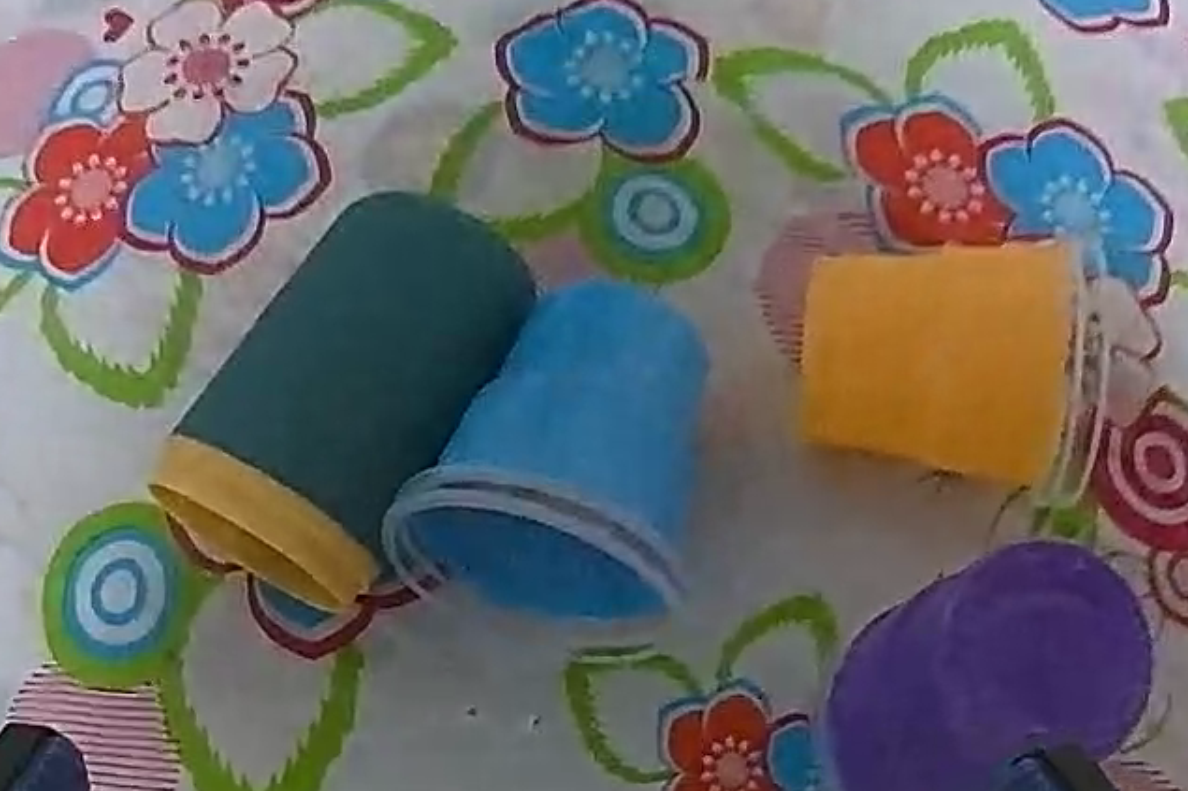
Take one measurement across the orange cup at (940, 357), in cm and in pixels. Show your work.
True size ≈ 6.1 cm
Edges: (940, 249), (940, 474)
Size in the image = 474 − 249 = 225 px
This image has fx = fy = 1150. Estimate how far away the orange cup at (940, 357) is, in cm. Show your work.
Depth = focal length × true size ÷ size in the image = 1150 × 6.1 ÷ 225 = 31.2 cm
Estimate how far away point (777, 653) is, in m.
0.309
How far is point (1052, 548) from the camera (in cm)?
23.3
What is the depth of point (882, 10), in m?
0.414
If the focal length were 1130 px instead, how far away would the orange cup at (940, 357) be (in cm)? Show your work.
Depth = focal length × true size ÷ size in the image = 1130 × 6.1 ÷ 225 = 30.6 cm
